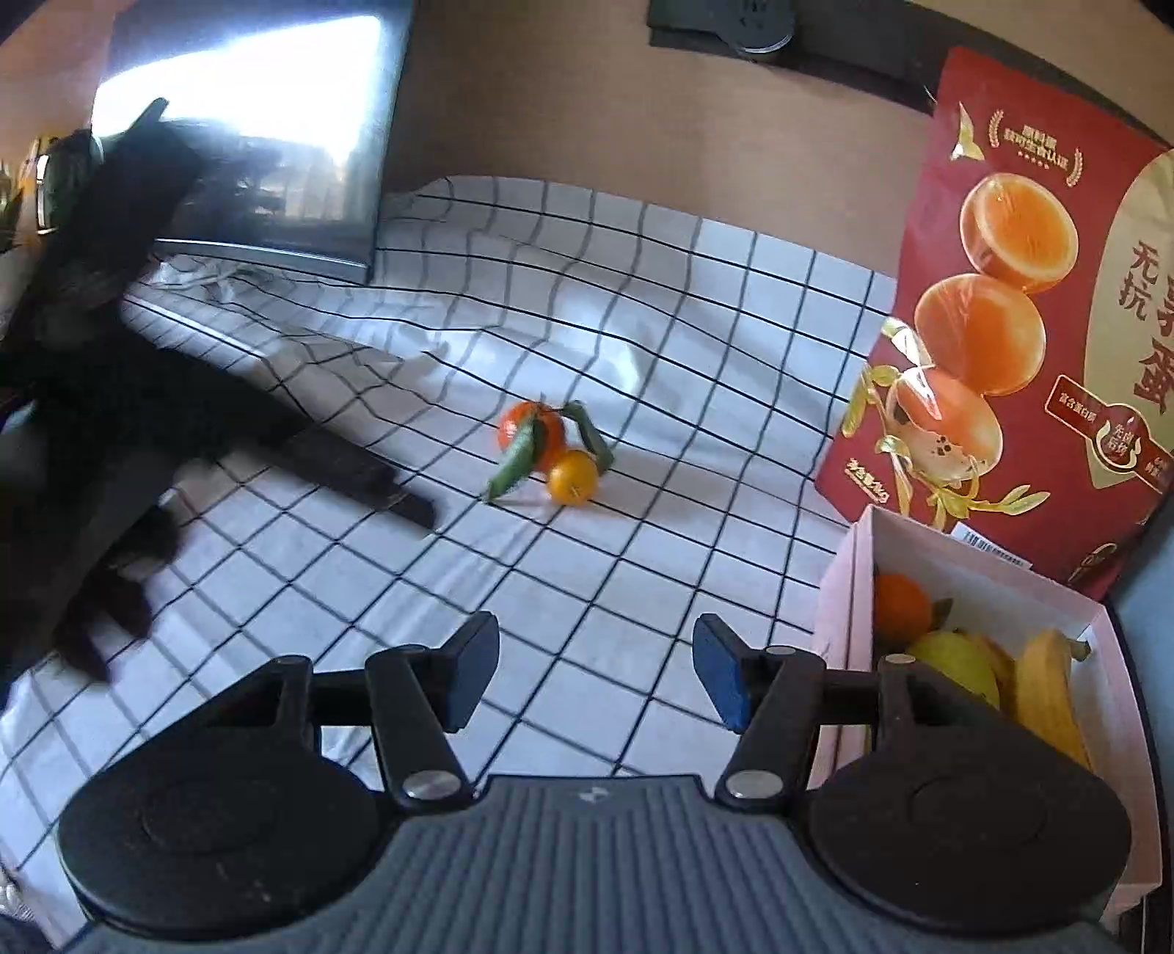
What's the range from the camera to the smaller orange fruit at (574, 477) (cm)? Round it. Reply in plain English.
Answer: I'd say 33cm.
I need the actual distance from the dark screen at (256, 147) to the pink box at (844, 588), not the on-screen one. Measure in cm. Round it. Reply in plain English.
Answer: The distance is about 57cm.
Distance, the tangerine at (531, 430) to the red food package at (1028, 293) (cm)? Round it. Reply in plain English.
Answer: Roughly 31cm.
From where the camera stands, is the pink box at (844, 588) or the checked cloth at (661, 588) closer? Reply in plain English.
Answer: The pink box, I think.
